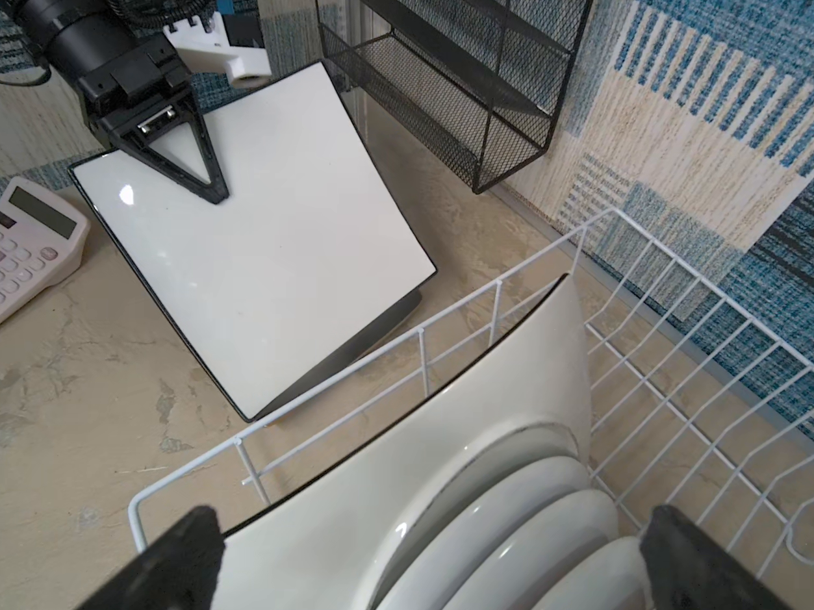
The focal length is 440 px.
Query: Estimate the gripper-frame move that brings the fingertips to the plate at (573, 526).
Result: 0.069 m right, then 0.104 m down, then 0.078 m forward
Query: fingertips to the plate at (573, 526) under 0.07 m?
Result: Nope
